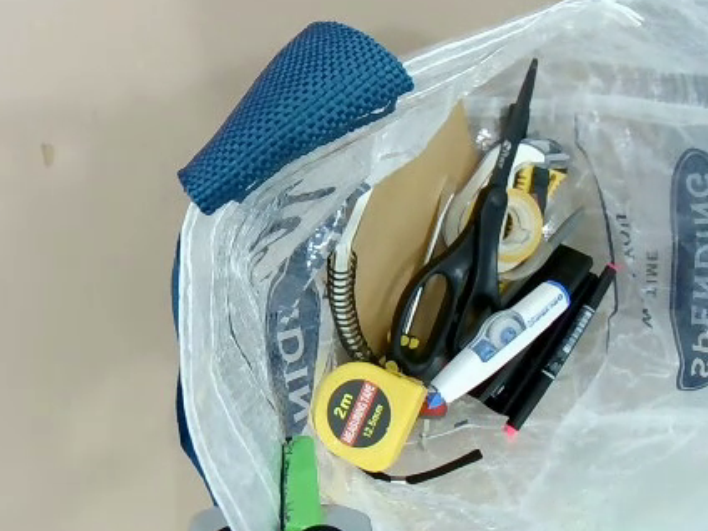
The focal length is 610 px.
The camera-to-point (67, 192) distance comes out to 346 mm.
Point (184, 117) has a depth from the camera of 369 mm.
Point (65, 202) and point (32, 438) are 156 mm apart.
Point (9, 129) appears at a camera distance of 329 mm.
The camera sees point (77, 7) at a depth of 337 mm.
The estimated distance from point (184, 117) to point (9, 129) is 113 mm.
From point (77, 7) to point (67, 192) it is 122 mm.
